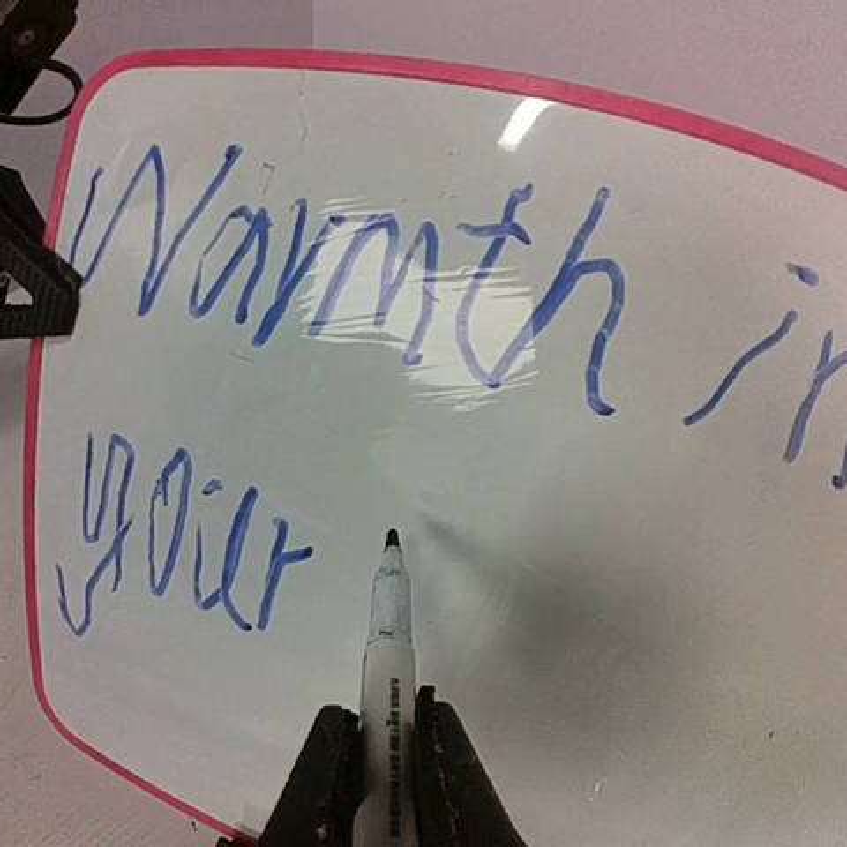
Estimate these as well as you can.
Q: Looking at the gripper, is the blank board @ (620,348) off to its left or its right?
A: Right, judging by the image.
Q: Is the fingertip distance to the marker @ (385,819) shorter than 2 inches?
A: Yes
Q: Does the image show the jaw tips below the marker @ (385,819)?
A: No.
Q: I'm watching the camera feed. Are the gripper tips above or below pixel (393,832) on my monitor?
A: In the image, the gripper tips are above pixel (393,832).
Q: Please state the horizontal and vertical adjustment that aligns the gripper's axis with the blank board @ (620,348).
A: Move the gripper 5.3 centimeters right and 4.4 centimeters up.
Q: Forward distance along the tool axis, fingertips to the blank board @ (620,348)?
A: Around 6.6 centimeters forward.
